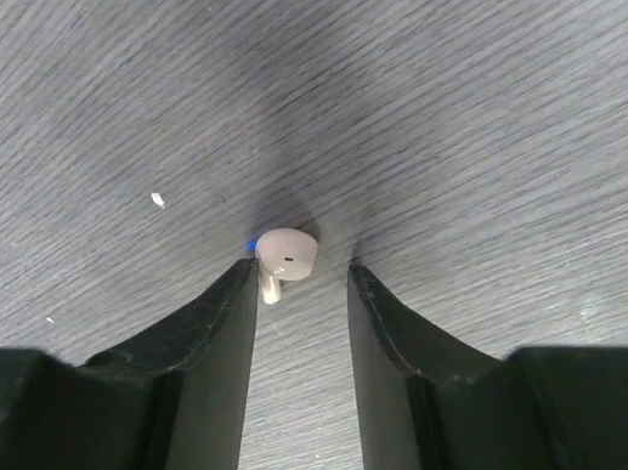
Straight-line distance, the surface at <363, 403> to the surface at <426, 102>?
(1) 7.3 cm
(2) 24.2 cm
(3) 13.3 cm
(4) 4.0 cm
1
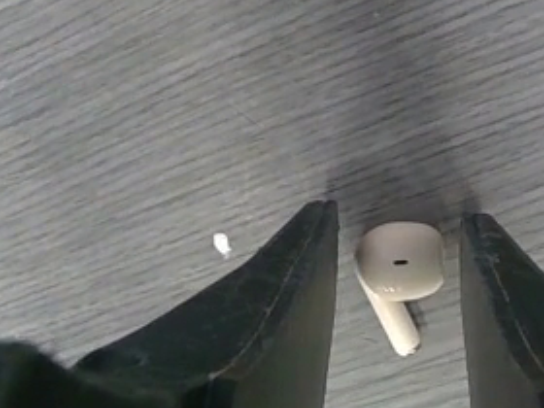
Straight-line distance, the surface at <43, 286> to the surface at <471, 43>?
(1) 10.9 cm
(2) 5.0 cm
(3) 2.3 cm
1
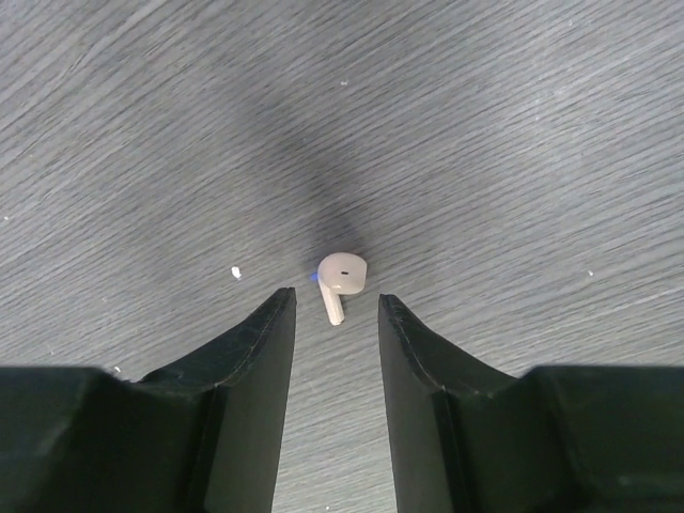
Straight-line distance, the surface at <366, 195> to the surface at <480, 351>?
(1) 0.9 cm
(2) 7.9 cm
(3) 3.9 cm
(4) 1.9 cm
2
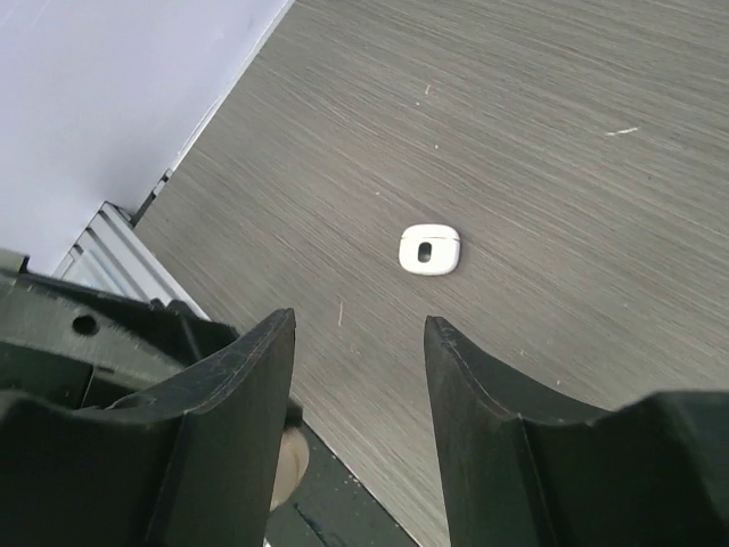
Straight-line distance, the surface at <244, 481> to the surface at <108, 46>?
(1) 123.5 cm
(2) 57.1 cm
2
